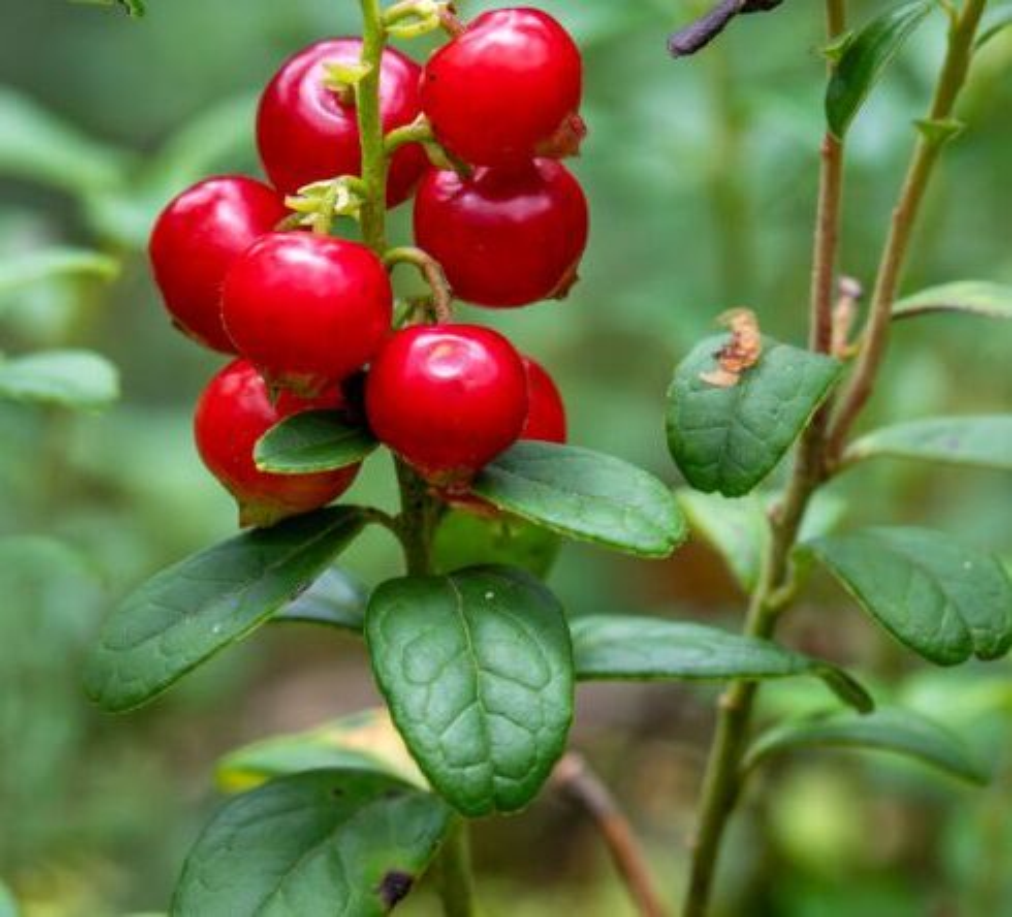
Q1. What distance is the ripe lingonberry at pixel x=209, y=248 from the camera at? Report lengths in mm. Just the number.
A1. 132

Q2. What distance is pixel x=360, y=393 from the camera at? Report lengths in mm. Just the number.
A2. 132

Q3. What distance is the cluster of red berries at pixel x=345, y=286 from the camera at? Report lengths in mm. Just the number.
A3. 125

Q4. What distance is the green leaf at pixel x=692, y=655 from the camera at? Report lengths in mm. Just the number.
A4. 141

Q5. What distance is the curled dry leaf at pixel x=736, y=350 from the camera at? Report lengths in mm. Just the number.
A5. 139

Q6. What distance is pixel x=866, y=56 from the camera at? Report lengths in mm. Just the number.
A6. 135

